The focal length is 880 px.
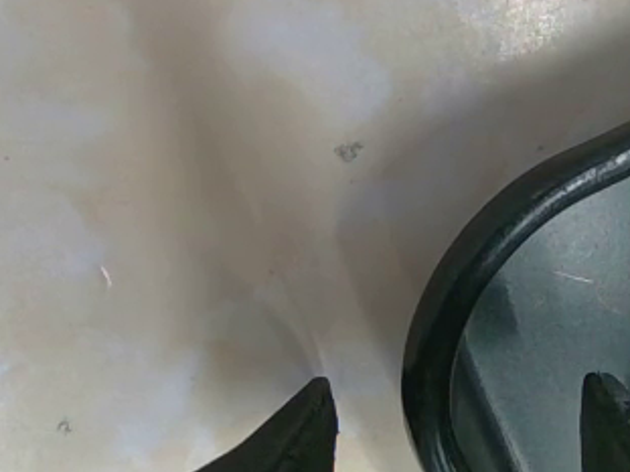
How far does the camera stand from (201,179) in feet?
0.448

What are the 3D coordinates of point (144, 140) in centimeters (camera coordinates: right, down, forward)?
(-2.4, -1.4, 13.3)

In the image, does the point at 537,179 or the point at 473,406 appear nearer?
the point at 537,179

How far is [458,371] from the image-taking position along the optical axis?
15.1 centimetres

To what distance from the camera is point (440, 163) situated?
0.142m

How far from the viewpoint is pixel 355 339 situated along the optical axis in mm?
152

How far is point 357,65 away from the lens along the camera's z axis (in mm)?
134

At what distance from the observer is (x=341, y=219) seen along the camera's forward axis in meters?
0.143

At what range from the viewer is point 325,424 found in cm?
12.9

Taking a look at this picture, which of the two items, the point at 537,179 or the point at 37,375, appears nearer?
the point at 537,179

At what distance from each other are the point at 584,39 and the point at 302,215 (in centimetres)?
5.4

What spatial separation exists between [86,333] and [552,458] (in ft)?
0.297

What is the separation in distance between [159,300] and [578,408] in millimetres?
82

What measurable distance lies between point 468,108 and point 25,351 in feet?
0.257

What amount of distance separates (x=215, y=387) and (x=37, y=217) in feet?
0.130

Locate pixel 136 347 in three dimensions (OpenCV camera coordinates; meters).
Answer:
(-0.028, 0.018, 0.145)

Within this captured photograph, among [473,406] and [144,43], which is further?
[473,406]

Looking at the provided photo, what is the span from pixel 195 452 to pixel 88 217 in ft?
0.150

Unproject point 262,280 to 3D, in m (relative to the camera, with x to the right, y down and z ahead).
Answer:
(-0.008, 0.007, 0.145)

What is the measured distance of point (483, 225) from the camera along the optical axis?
4.88 inches

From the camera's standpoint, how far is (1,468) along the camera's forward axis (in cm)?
14.9
